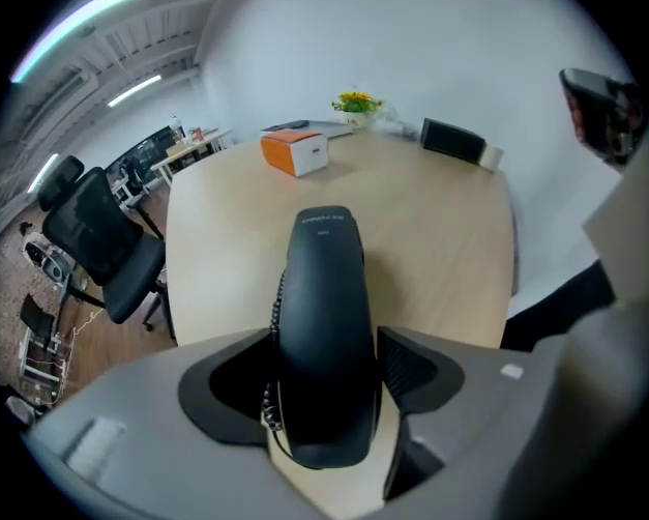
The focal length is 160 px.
Need to know the nearer one: the table seen at (431, 231) or the handset seen at (324, 324). Tell me briefly. -> The handset sits closer.
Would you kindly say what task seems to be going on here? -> A gripper seems to be holding or reaching for a black telephone handset over a table.
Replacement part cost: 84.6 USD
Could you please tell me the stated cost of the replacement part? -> 84.6 USD
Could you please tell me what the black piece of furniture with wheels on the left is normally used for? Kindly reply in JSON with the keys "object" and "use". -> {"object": "office chair", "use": "sitting at a desk or table"}
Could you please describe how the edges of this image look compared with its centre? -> The corners are dark and the edges look curved and stretched, as in a wide fisheye view.
